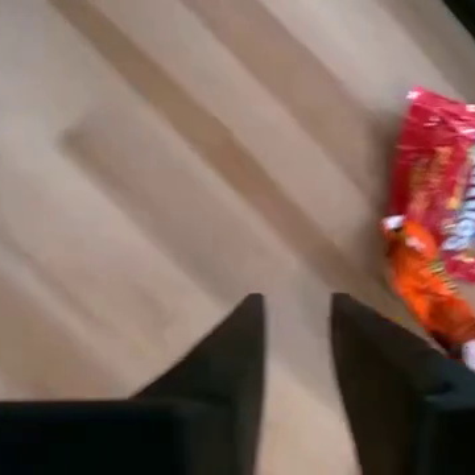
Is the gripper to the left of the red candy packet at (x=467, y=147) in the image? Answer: yes
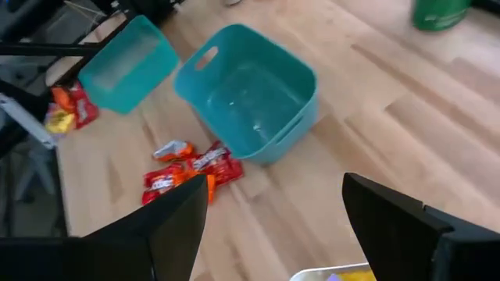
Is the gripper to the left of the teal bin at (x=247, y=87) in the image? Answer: no
